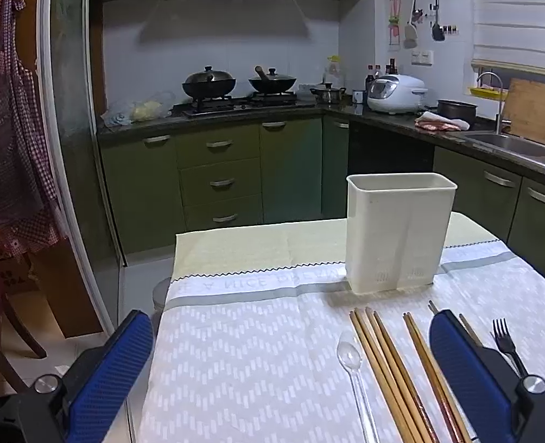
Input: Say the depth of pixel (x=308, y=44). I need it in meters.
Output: 2.266
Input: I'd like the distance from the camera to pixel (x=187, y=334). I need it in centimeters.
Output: 40.0
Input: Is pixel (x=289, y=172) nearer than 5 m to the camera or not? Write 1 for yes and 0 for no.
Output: 1
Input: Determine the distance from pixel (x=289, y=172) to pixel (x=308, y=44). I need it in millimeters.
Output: 1080
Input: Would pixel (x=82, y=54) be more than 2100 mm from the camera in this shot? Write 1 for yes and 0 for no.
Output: 0
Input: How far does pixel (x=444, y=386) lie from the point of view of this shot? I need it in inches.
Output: 11.4
